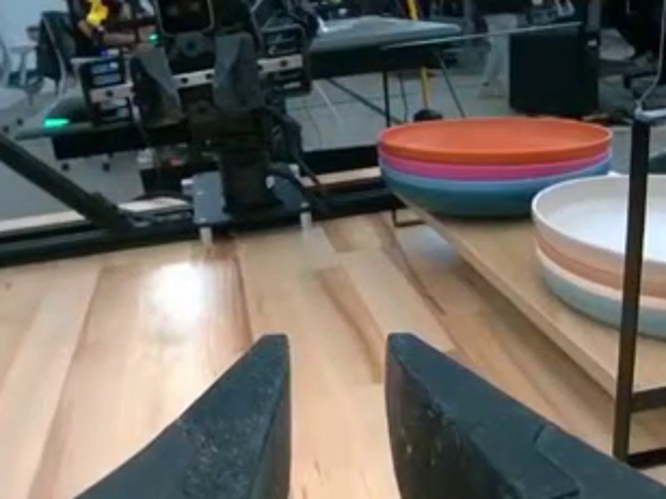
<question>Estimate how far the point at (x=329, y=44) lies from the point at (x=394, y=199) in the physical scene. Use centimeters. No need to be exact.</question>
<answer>~49 centimeters</answer>
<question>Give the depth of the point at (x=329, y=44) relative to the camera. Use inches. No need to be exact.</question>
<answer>~46 inches</answer>
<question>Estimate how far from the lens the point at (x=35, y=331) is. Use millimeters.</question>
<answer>~562 millimeters</answer>
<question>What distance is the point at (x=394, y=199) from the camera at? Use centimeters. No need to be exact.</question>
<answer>~77 centimeters</answer>
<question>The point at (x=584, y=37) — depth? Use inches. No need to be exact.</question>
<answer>~135 inches</answer>
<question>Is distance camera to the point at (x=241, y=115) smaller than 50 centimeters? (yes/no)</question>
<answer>no</answer>
